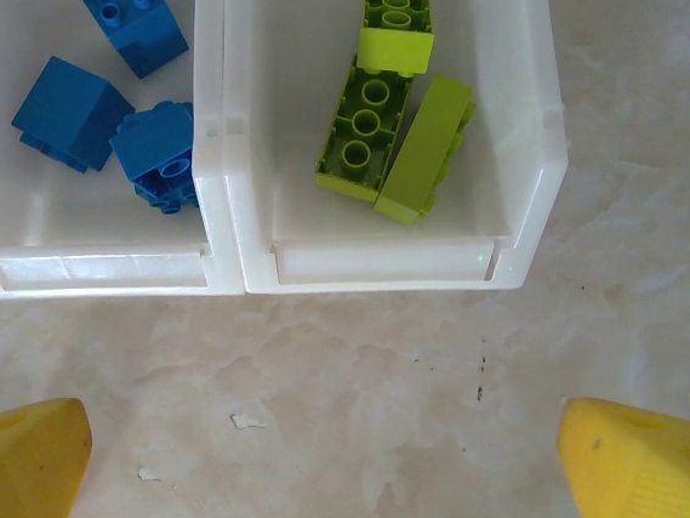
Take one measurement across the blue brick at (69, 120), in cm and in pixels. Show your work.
Real size ≈ 4.3 cm
Opposite edges: (50, 155), (96, 75)
Apparent size = sqrt((96 - 50)^2 + (155 - 75)^2) = 92 px
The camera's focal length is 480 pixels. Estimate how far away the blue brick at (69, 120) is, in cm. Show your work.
Depth = focal length * real size / apparent size = 480 * 4.3 / 92 = 22.4 cm
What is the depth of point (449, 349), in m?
0.232
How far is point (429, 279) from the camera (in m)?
0.204
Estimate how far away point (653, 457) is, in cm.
6.9
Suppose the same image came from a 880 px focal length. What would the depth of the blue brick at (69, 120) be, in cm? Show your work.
Depth = focal length * real size / apparent size = 880 * 4.3 / 92 = 41.1 cm
